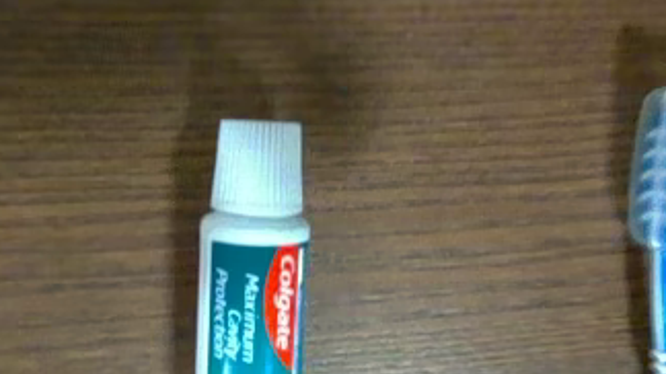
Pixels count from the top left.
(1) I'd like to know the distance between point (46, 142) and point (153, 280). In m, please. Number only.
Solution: 0.037
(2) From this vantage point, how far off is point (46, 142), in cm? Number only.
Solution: 13.7
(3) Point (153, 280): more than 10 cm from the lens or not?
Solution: Yes.
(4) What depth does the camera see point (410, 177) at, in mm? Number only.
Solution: 156
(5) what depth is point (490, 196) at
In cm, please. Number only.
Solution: 16.0
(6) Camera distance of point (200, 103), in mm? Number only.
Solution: 144
